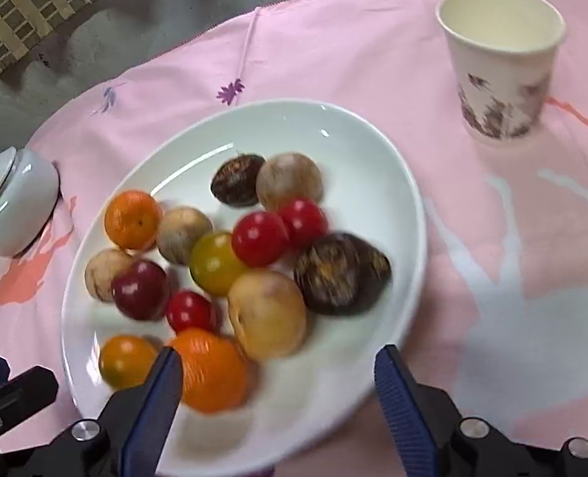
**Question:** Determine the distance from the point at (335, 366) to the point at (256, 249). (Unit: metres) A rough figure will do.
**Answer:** 0.07

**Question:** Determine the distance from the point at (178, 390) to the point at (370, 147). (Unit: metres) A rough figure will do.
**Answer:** 0.17

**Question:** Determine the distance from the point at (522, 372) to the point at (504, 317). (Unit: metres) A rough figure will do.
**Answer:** 0.03

